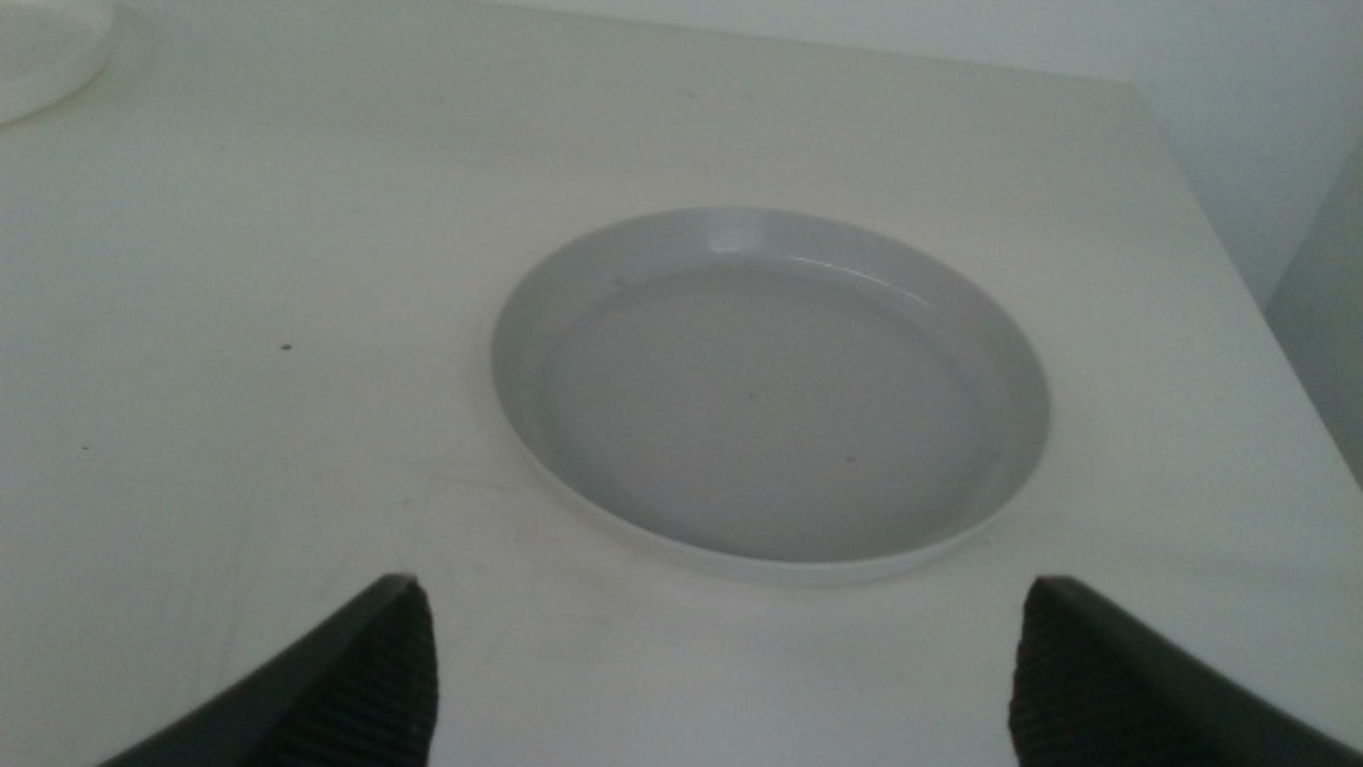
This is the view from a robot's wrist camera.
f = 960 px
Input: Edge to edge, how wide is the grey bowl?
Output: About 17.8 centimeters.
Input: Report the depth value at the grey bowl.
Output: Approximately 33.1 centimeters.
